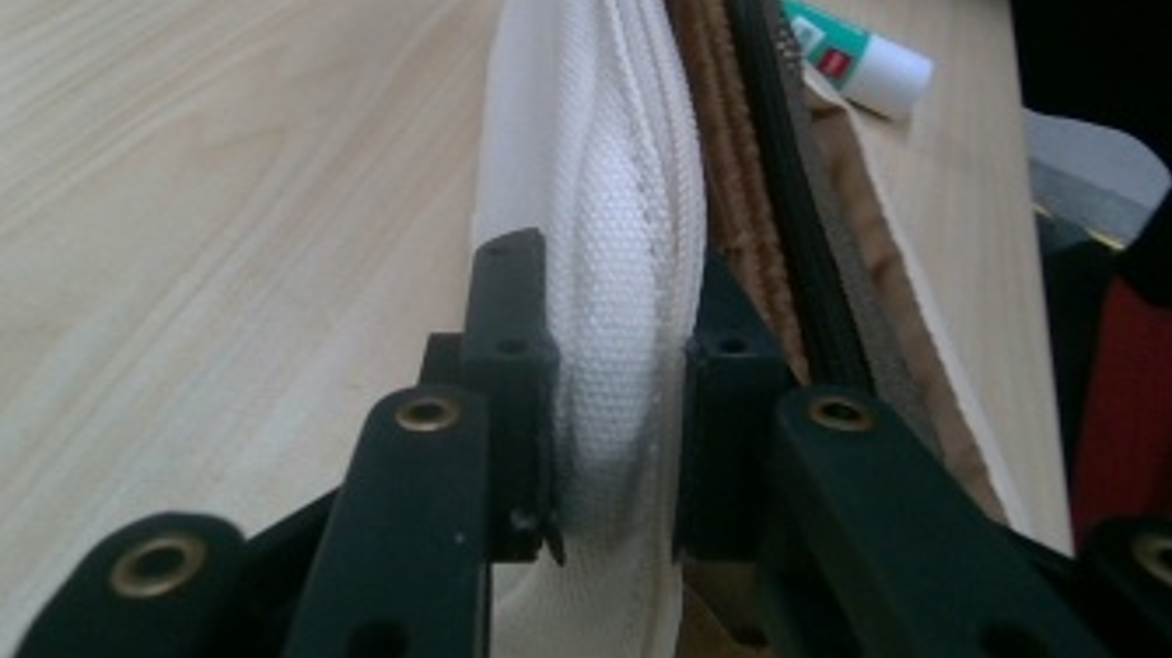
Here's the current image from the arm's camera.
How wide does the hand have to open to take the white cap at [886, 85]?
2.7 centimeters
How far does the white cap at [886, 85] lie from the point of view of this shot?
28.6 centimeters
